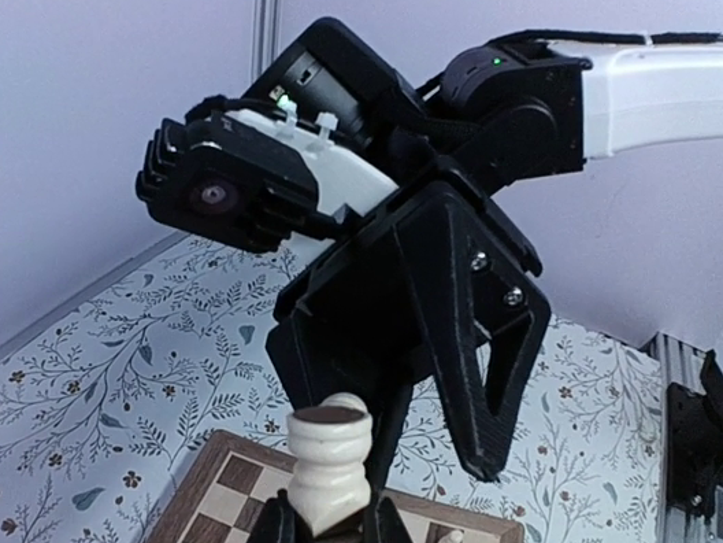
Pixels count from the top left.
point (470,435) observed depth (mm): 110
depth at point (102,510) (mm): 317
viewer distance to point (369,157) (mm): 221
point (337,276) distance from viewpoint (mm): 168
straight-line distance point (663,192) to point (696,89) (mm): 420
point (663,192) depth estimate (mm): 543
nearer the camera, point (696,89) or point (208,375): point (696,89)
3D dist point (208,375) to point (369,157) (mm): 333
